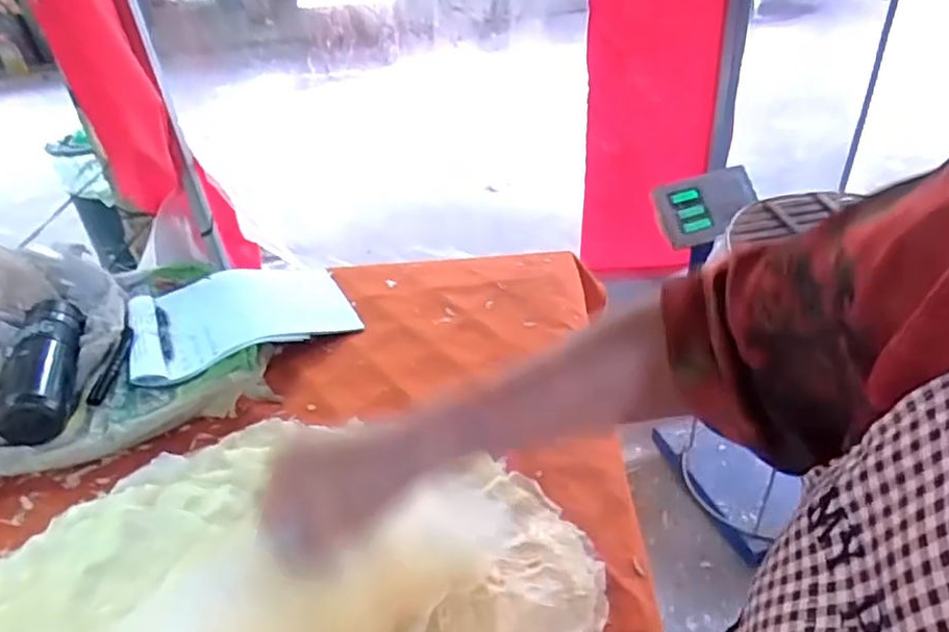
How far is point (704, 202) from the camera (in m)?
1.384
